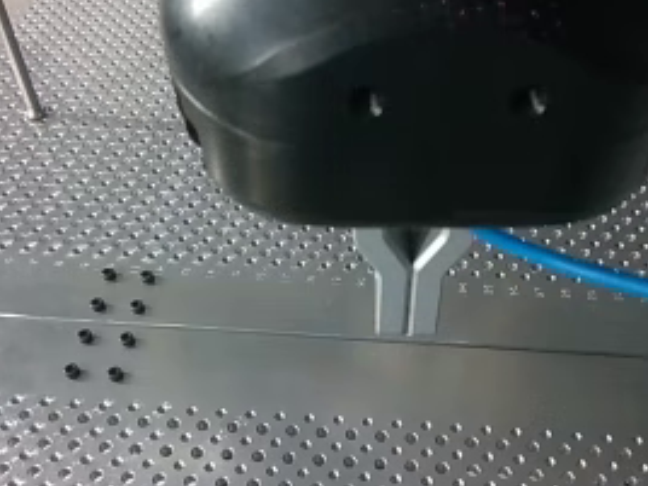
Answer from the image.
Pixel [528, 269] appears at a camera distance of fifty-eight centimetres.
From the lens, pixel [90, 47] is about eighty centimetres away.
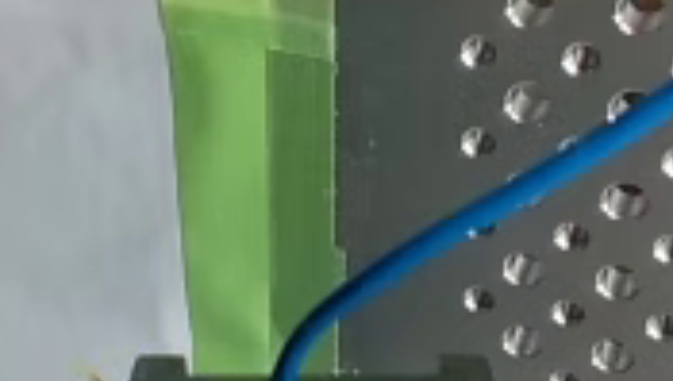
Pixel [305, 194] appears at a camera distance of twenty-seven centimetres.
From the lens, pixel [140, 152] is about twenty-eight centimetres away.
